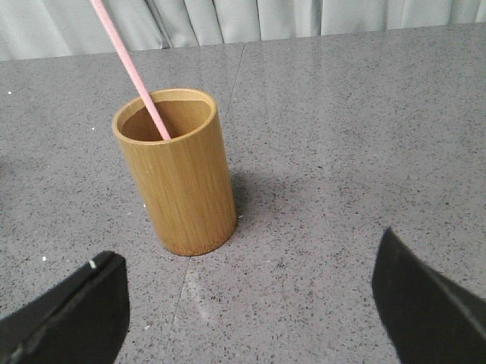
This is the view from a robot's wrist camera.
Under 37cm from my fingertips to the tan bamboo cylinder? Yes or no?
Yes
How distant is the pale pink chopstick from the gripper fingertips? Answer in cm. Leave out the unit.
23.8
